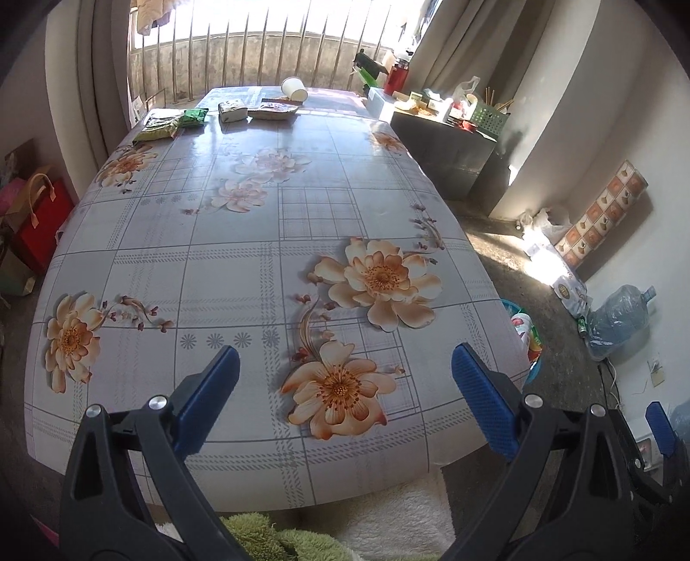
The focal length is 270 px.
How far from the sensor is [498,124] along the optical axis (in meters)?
0.950

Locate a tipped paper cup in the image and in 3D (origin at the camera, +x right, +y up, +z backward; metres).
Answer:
(294, 89), at (-0.152, 0.536, -0.627)

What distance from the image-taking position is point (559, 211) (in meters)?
1.221

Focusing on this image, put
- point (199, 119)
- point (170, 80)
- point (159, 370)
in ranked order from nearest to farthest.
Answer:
point (159, 370) → point (199, 119) → point (170, 80)

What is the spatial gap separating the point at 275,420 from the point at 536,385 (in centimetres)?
100.6

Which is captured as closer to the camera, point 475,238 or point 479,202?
point 475,238

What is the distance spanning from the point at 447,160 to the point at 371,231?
0.976m

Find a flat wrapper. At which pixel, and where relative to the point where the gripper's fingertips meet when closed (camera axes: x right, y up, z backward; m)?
(274, 112), offset (-0.144, 0.355, -0.313)

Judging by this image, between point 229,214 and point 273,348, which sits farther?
point 229,214

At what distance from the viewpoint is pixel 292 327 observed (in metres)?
0.222

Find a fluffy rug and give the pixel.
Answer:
(388, 518)

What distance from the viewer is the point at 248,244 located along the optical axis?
10.40 inches

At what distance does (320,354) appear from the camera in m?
0.213

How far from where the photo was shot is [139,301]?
0.197m

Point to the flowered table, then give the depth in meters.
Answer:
(242, 268), 0.246 meters

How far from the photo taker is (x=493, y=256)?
1.102 m

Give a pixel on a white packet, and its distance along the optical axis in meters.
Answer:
(233, 111), 0.416 meters

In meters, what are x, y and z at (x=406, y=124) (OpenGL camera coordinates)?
(0.232, 0.577, -0.894)

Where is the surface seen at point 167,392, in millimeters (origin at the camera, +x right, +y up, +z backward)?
(-143, -95, -161)

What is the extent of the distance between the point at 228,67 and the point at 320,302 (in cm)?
225.6

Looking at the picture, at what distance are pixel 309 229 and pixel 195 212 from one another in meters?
0.143

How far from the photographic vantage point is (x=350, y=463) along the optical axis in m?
0.164
